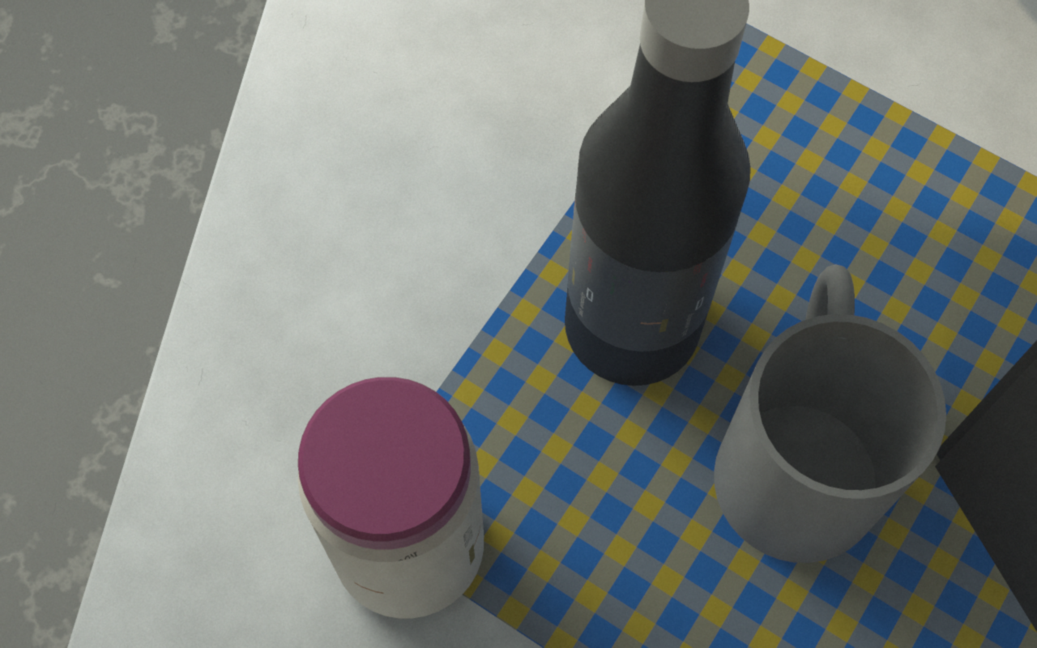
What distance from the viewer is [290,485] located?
22.84 inches

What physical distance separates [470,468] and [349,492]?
0.136 ft

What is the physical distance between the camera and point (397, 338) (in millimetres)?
607

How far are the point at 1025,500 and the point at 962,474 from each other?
0.140 feet

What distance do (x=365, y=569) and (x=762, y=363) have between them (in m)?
0.159

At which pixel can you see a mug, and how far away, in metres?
(829,429), 0.586 metres

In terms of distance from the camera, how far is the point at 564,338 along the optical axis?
1.989ft

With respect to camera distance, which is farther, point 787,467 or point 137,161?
point 137,161

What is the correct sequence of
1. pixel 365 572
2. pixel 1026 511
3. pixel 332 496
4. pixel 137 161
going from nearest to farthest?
pixel 332 496 → pixel 365 572 → pixel 1026 511 → pixel 137 161

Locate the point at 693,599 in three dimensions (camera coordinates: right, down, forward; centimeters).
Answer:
(7.1, 11.2, 56.2)

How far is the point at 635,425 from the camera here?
23.26 inches

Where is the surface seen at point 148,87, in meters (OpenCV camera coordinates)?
(-0.407, -0.261, 1.526)

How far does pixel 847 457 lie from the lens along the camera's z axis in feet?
1.908

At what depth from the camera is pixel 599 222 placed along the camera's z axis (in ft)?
1.574

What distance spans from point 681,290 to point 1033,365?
0.408ft

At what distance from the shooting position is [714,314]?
0.611 metres

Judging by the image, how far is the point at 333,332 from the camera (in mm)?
607

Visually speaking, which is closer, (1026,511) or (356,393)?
(356,393)
